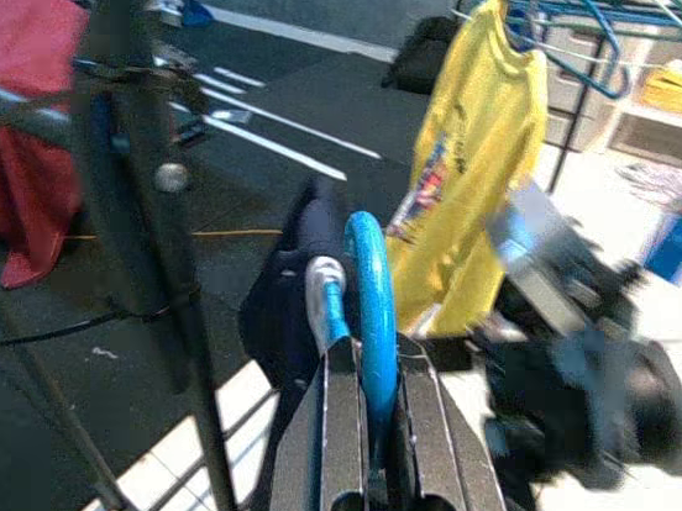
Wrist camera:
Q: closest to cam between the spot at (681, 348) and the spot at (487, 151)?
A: the spot at (681, 348)
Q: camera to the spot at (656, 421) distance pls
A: about 0.222 m
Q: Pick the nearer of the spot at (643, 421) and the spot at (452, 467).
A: the spot at (452, 467)
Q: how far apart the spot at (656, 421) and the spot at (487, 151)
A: about 0.435 m
